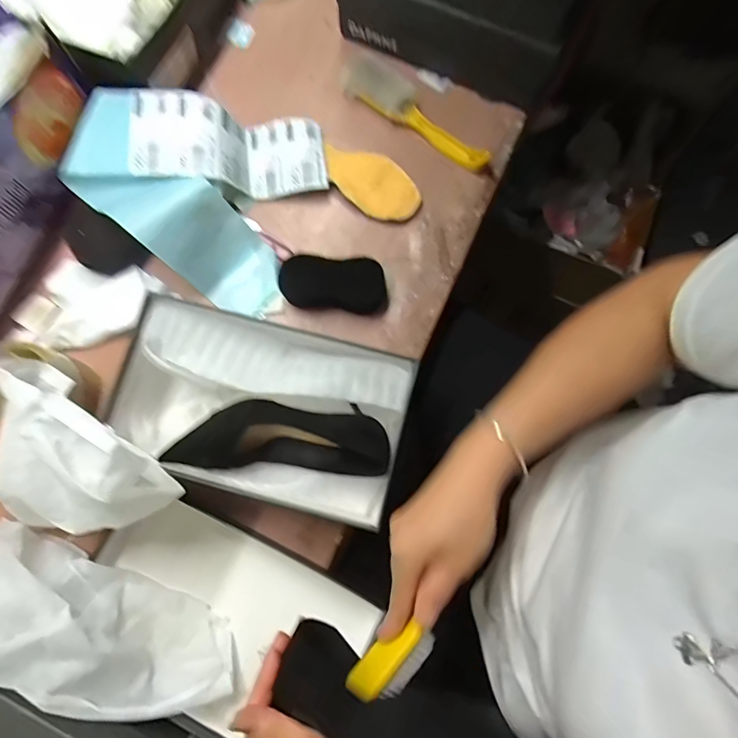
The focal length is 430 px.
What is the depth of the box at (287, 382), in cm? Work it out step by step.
Edges: (120, 376), (396, 452)
Real size ≈ 31.3 cm
Size in the image = √((396 − 120)² + (452 − 376)²) = 286 px
Depth = focal length × real size ÷ size in the image = 430 × 31.3 ÷ 286 = 47.1 cm
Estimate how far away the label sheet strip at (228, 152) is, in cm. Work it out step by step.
Edges: (129, 126), (326, 168)
Real size ≈ 25.3 cm
Size in the image = √((326 − 129)² + (168 − 126)²) = 201 px
Depth = focal length × real size ÷ size in the image = 430 × 25.3 ÷ 201 = 54.1 cm
